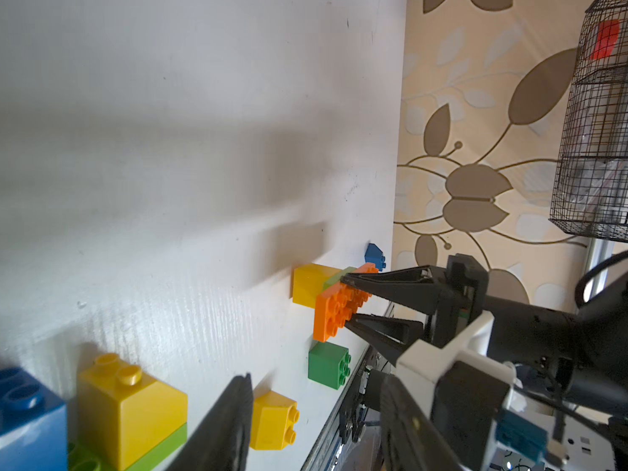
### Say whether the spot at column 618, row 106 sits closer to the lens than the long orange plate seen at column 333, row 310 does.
no

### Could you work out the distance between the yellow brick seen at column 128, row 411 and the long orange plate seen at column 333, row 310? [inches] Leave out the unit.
6.1

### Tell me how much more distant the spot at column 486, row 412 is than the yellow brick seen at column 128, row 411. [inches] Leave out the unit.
0.8

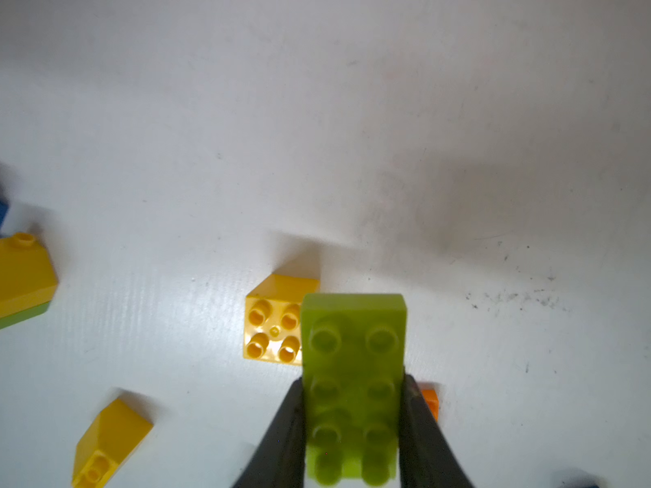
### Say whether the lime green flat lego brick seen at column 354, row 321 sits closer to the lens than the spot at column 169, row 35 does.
yes

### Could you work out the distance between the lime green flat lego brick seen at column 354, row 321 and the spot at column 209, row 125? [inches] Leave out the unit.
5.6

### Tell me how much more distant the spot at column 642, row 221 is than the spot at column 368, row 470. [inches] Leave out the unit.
2.5

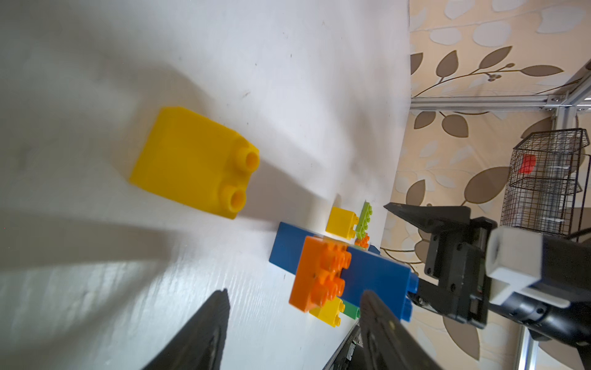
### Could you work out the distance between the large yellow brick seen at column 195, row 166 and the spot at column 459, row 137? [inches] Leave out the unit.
36.2

